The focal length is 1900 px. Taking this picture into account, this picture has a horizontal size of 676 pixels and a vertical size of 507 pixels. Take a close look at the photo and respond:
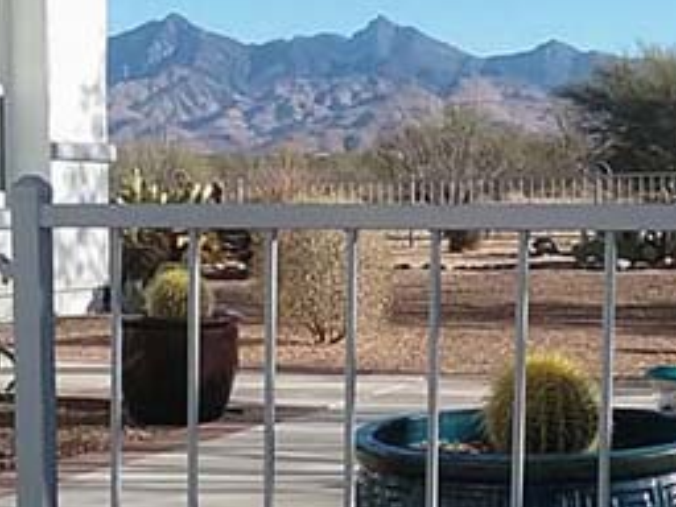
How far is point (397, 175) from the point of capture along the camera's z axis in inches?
1587

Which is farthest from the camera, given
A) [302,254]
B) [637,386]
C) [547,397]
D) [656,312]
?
[656,312]

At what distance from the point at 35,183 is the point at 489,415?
4.20 feet

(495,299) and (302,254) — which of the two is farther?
(495,299)

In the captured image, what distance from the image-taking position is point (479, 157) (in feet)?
144

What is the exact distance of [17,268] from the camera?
183 inches

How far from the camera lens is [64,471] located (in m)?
8.49

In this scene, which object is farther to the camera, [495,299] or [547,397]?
[495,299]

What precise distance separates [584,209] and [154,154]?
29.2 metres

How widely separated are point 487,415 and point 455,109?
1682 inches

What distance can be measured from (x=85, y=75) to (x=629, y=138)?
28666 mm

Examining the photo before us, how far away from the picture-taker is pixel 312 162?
36.1 meters

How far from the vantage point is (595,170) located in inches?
1647

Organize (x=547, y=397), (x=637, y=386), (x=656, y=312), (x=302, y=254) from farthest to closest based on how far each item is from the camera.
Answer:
1. (x=656, y=312)
2. (x=302, y=254)
3. (x=637, y=386)
4. (x=547, y=397)

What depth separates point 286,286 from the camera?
48.6 ft

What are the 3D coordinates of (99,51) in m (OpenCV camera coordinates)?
(-2.12, -1.79, 17.00)

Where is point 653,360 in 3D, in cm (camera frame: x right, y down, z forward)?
(224, 76, 1336)

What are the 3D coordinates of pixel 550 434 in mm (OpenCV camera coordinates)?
(525, 447, 4662)

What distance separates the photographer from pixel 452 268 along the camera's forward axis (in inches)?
955

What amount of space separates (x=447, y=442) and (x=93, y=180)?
39.8ft

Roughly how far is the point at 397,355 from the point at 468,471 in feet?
30.7

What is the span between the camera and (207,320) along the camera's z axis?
1022 centimetres
